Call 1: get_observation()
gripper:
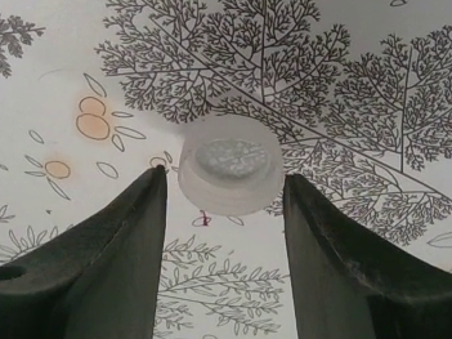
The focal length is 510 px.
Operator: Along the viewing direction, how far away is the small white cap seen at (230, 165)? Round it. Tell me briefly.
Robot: Looks like 17 centimeters.
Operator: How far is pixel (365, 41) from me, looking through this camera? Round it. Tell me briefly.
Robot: It's 14 centimeters away.
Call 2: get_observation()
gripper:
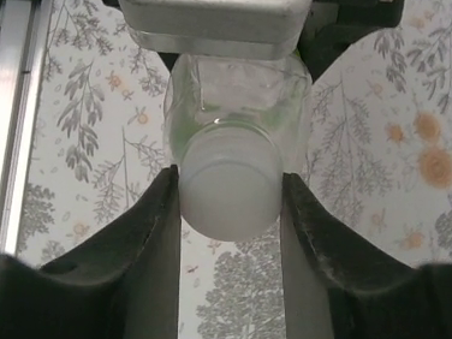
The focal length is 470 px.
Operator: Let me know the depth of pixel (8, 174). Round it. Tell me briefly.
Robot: That's 39 centimeters.
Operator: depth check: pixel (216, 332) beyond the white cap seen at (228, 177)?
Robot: Yes.
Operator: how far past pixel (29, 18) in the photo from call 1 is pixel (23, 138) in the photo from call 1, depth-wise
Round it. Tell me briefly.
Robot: About 3 centimeters further away.
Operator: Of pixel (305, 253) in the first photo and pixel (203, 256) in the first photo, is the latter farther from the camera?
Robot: Yes.
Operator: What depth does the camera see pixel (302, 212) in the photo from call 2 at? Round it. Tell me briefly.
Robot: Somewhere near 11 centimeters.
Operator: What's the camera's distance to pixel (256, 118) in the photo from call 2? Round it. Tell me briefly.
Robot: About 16 centimeters.
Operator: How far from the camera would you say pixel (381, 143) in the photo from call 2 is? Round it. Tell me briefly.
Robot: Its depth is about 46 centimeters.
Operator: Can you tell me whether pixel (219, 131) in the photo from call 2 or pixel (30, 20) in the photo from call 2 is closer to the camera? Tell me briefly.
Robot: It looks like pixel (219, 131) in the photo from call 2 is nearer.
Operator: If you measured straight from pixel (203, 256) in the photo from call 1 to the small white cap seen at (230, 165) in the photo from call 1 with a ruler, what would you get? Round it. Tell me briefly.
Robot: About 5 centimeters.
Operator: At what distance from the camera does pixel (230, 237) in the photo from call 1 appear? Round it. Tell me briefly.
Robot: Approximately 19 centimeters.
